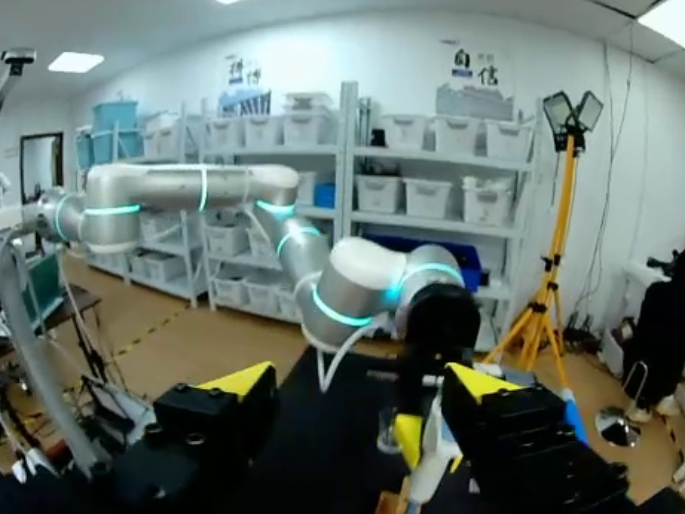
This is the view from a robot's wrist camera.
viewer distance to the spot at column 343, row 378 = 0.78 m
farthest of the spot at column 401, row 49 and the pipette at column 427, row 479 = The spot at column 401, row 49
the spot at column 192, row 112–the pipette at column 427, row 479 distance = 3.40 m
